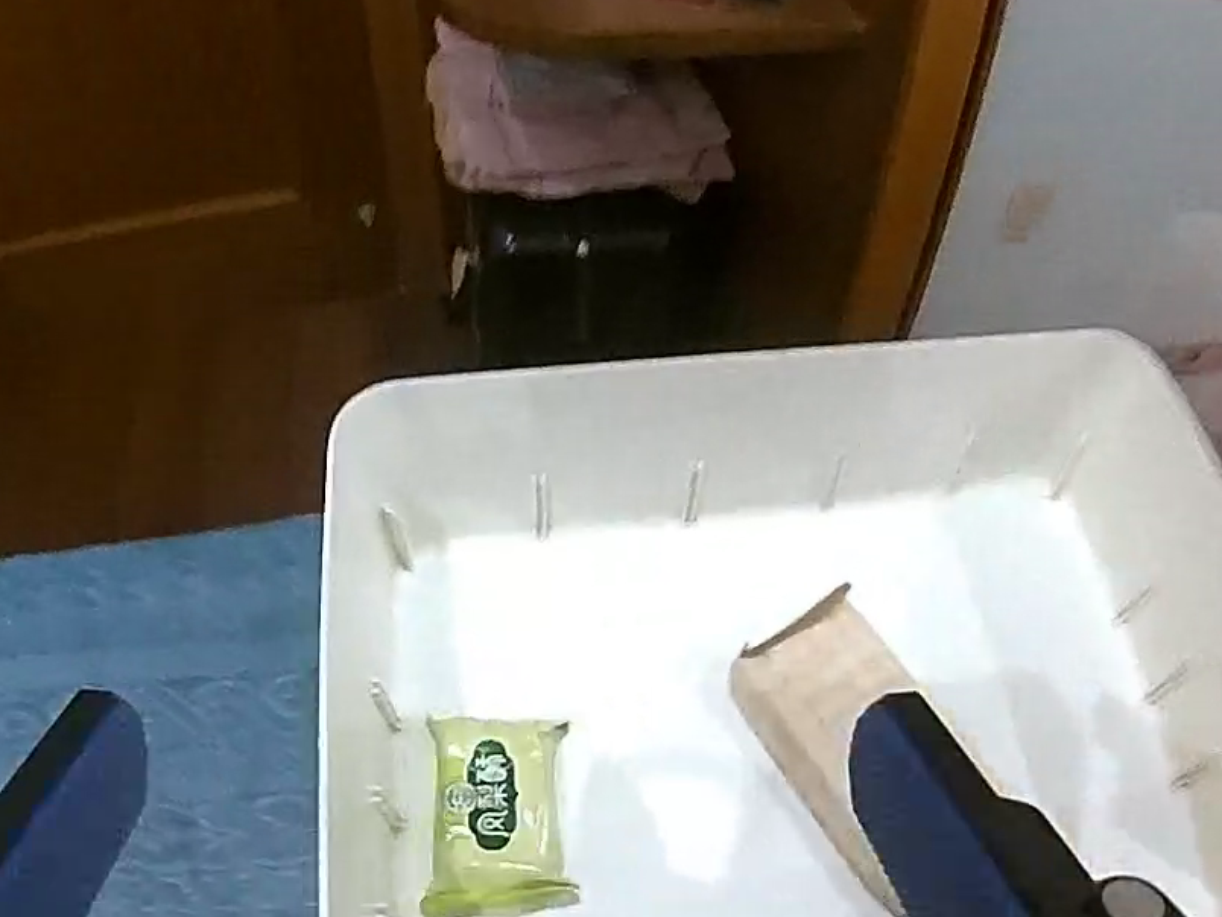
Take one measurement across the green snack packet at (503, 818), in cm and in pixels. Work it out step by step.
True size ≈ 4.0 cm
Edges: (433, 818), (558, 818)
Apparent size = 558 - 433 = 125 px
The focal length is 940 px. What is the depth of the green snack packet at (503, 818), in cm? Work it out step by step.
Distance = focal length * true size / apparent size = 940 * 4.0 / 125 = 30.1 cm
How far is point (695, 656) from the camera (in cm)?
33.4
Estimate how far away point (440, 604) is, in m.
0.35
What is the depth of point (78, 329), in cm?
142.9
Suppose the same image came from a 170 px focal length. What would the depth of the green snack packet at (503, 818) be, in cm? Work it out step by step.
Distance = focal length * true size / apparent size = 170 * 4.0 / 125 = 5.4 cm
